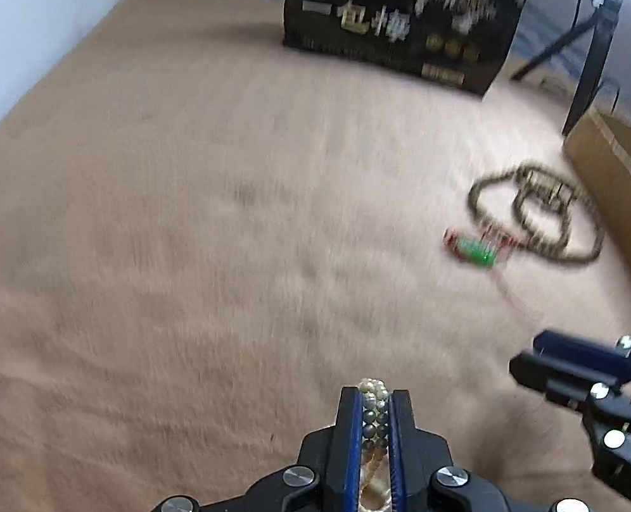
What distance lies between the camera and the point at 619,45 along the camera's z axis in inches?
49.28

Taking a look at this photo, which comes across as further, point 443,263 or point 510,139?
point 510,139

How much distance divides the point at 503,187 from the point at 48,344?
32.8 cm

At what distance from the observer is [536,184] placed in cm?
29.1

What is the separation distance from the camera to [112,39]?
1.187ft

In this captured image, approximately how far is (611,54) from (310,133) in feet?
6.447

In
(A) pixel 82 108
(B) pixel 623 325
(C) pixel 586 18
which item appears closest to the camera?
(B) pixel 623 325

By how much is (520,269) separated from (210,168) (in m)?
0.215

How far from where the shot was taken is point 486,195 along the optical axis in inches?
10.79

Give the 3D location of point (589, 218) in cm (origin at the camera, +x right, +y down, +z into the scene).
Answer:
(24.1, -4.1, 28.5)

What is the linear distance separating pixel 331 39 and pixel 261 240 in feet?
0.879

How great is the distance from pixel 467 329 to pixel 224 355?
0.130 meters

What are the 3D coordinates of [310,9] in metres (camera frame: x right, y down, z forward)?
(-0.014, -0.254, 0.345)

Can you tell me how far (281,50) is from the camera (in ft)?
1.219

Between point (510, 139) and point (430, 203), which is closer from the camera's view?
point (430, 203)

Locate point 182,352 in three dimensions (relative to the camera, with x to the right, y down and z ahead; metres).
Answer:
(-0.064, 0.044, 0.175)

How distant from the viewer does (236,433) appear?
15.6 centimetres

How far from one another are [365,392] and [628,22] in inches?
82.47

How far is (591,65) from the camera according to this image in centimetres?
33.8

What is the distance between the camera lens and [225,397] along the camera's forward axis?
0.542 ft

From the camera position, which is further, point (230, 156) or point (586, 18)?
point (586, 18)

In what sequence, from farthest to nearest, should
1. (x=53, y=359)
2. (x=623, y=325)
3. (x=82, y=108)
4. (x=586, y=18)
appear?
(x=586, y=18) > (x=82, y=108) > (x=623, y=325) > (x=53, y=359)

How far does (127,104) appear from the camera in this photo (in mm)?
283
